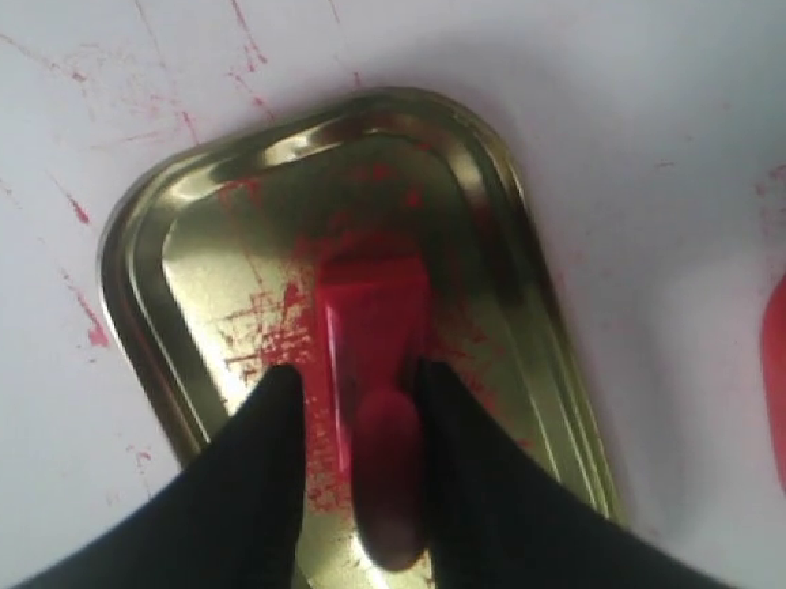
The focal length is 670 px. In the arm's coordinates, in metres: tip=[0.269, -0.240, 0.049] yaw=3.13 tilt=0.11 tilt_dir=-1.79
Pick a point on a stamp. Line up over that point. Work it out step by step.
Stamp: pixel (371, 312)
Going straight down, the gripper lands at: (357, 411)
Gap right in the picture ≈ 0.003 m
Gap up in the picture ≈ 0.016 m
Picture right, in the arm's axes = (cos(yaw), sin(yaw)) = (cos(3.13), sin(3.13)) = (-1.000, 0.012)
Picture up, in the arm's axes = (-sin(yaw), cos(yaw)) = (-0.012, -1.000)
Move = gap right * picture right + gap up * picture up = 0.003 * (-1.000, 0.012) + 0.016 * (-0.012, -1.000) = (-0.003, -0.016) m
Target = tip + move = (0.269, -0.240) + (-0.003, -0.016) = (0.266, -0.256) m
Length of the move = sqrt((-0.003)^2 + (-0.016)^2) = 0.016 m
Lined up before moving (within 0.02 m)? 0.016 < 0.02, so yes
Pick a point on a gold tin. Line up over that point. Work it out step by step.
Gold tin: pixel (133, 278)
Going straight down, the gripper lands at: (357, 411)
Gap right in the picture ≈ -0.045 m
Gap up in the picture ≈ 0.016 m
Picture right, in the arm's axes = (cos(yaw), sin(yaw)) = (cos(3.13), sin(3.13)) = (-1.000, 0.012)
Picture up, in the arm's axes = (-sin(yaw), cos(yaw)) = (-0.012, -1.000)
Move = gap right * picture right + gap up * picture up = -0.045 * (-1.000, 0.012) + 0.016 * (-0.012, -1.000) = (0.045, -0.017) m
Target = tip + move = (0.269, -0.240) + (0.045, -0.017) = (0.314, -0.257) m
Length of the move = sqrt(0.045^2 + (-0.017)^2) = 0.048 m
Lined up before moving (within 0.02 m)? 0.048 >= 0.02, so no
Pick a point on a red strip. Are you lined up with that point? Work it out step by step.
Red strip: pixel (777, 359)
Going straight down, the gripper lands at: (357, 411)
Gap right in the picture ≈ 0.087 m
Gap up in the picture ≈ 0.001 m
Picture right, in the arm's axes = (cos(yaw), sin(yaw)) = (cos(3.13), sin(3.13)) = (-1.000, 0.012)
Picture up, in the arm's axes = (-sin(yaw), cos(yaw)) = (-0.012, -1.000)
Move = gap right * picture right + gap up * picture up = 0.087 * (-1.000, 0.012) + 0.001 * (-0.012, -1.000) = (-0.087, 0.000) m
Target = tip + move = (0.269, -0.240) + (-0.087, 0.000) = (0.182, -0.240) m
Length of the move = sqrt((-0.087)^2 + 0.000^2) = 0.087 m
Lined up (within 0.02 m)? 0.087 >= 0.02, so no
